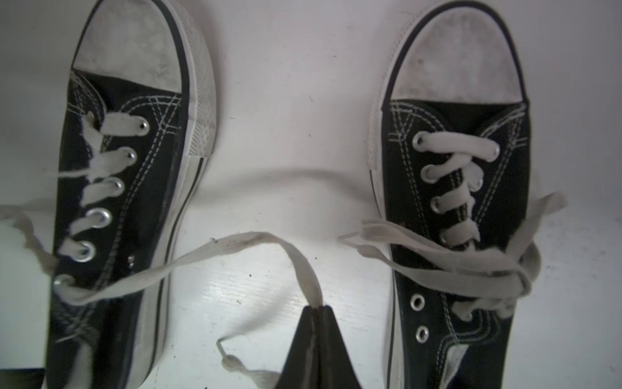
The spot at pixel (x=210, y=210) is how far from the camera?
0.158 m.
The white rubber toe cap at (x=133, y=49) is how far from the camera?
0.114 m.
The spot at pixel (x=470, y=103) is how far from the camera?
0.108 m.
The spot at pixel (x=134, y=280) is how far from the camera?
0.122 m.
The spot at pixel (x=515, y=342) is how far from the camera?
0.153 m.
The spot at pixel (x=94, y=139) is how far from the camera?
0.115 m.
